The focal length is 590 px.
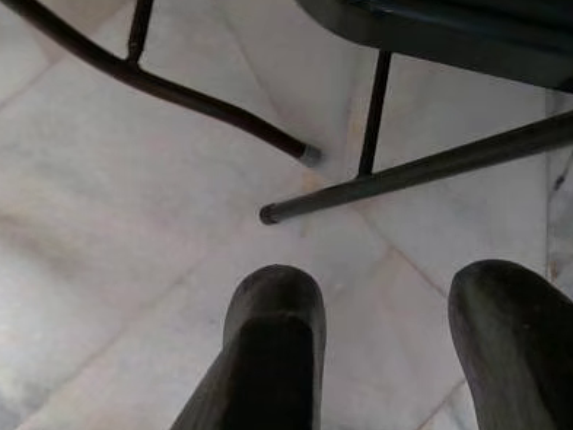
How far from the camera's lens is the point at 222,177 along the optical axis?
70.9 centimetres

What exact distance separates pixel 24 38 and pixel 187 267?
362 mm

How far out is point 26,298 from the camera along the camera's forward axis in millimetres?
678

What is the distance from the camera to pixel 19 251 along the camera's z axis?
692mm

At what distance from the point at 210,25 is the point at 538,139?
0.489 m

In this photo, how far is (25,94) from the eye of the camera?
0.741m

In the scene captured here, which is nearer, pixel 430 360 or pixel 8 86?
pixel 430 360

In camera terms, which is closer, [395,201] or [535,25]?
[535,25]

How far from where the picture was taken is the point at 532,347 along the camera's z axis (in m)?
0.073

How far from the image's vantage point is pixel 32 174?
71.5 centimetres

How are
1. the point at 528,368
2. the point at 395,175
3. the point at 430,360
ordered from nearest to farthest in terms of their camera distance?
the point at 528,368
the point at 395,175
the point at 430,360

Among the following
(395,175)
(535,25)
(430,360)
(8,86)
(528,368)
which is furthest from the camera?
(8,86)

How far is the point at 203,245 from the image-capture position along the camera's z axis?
69.0 centimetres

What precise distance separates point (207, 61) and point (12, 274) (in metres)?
0.345

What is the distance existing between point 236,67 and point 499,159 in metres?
0.412

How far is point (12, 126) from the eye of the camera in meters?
0.731

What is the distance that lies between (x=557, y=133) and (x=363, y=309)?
0.346 m

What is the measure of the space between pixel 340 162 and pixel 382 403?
28.5 centimetres

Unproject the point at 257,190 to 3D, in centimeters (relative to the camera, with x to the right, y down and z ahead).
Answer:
(-3.4, -2.8, 70.5)

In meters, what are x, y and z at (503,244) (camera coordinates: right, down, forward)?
(0.258, 0.036, 0.689)

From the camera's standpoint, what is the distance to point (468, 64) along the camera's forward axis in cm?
33.5

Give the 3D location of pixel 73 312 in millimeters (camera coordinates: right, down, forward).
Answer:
(-243, 113, 672)
